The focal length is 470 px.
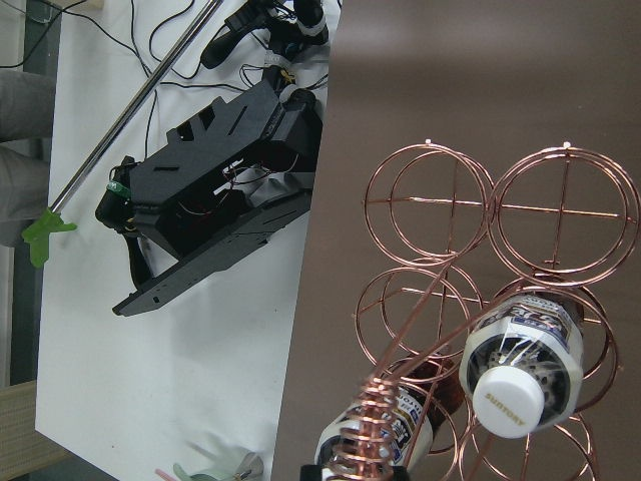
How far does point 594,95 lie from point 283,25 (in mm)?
428

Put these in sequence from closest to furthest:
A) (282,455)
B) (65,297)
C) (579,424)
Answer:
(579,424)
(282,455)
(65,297)

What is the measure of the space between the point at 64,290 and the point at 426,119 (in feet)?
2.744

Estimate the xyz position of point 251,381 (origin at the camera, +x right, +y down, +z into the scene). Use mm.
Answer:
(-116, 233, 785)

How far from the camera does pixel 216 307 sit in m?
0.809

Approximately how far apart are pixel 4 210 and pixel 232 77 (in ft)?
2.551

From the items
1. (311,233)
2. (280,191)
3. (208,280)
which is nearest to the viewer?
(311,233)

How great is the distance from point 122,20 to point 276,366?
0.700 m

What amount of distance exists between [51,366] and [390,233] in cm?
86.4

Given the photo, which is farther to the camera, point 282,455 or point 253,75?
point 253,75

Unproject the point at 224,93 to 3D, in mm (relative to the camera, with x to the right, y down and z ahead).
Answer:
(-161, -251, 781)

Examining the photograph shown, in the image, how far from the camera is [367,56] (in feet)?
1.847

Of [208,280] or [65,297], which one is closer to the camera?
[208,280]

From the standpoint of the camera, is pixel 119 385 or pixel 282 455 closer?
pixel 282 455

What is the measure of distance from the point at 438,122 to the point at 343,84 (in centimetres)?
13.0

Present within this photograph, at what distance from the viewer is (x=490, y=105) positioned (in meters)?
0.506

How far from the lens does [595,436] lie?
47.9cm

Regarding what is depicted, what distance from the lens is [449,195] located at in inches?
20.86

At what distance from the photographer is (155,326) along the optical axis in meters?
0.873

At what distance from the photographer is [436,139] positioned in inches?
20.97

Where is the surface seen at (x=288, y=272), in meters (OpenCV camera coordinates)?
(-0.051, 0.046, 0.741)

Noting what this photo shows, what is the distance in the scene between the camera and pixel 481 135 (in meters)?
0.512

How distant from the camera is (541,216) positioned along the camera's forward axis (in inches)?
19.31
